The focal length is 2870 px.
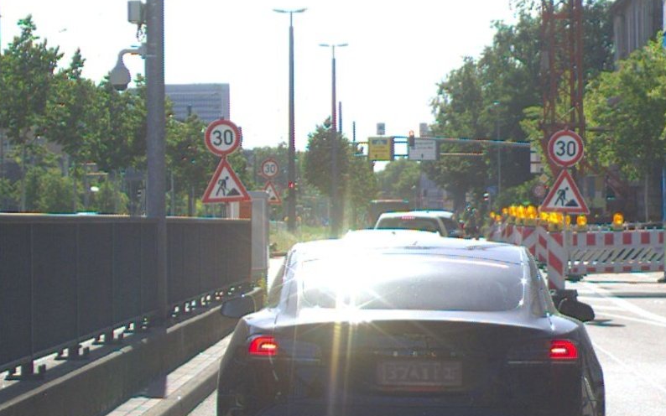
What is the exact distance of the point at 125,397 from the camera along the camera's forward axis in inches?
782

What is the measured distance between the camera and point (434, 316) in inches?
538

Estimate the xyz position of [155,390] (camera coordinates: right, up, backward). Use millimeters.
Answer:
(-1346, -1378, -21897)

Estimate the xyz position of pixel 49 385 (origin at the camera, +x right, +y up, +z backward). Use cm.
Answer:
(-166, -104, -1695)

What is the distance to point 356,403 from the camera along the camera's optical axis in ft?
44.4

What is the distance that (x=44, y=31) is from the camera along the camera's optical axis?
70.0 meters

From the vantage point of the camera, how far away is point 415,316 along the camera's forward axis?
13.7 m

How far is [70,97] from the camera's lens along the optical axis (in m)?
69.9

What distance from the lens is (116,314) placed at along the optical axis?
21109 millimetres

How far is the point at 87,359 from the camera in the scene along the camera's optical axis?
2002cm

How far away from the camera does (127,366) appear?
65.4ft

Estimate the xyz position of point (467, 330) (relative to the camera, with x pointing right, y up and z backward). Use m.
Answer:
(0.63, -0.58, -13.54)
